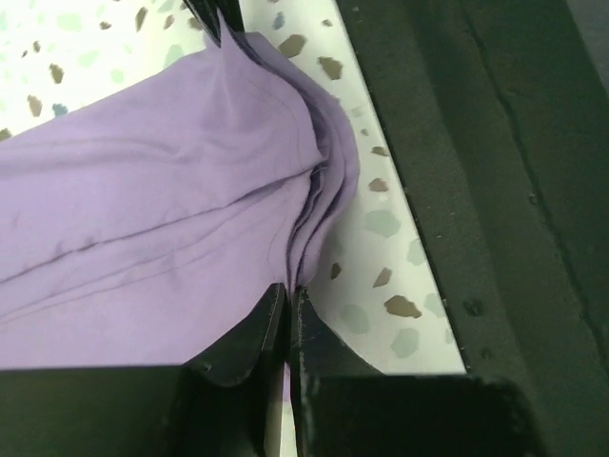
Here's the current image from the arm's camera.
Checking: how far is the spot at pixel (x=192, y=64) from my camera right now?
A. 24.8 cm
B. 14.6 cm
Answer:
A. 24.8 cm
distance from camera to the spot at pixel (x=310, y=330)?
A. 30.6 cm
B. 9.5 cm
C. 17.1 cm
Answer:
B. 9.5 cm
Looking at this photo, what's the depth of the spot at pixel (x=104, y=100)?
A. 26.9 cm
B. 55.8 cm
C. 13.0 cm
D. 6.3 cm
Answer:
A. 26.9 cm
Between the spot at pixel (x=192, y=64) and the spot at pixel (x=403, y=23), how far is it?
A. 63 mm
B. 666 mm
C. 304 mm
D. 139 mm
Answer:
D. 139 mm
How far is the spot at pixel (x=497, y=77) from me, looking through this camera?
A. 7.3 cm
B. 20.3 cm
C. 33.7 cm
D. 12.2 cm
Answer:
B. 20.3 cm
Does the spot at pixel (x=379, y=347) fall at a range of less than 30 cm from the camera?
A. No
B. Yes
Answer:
B. Yes
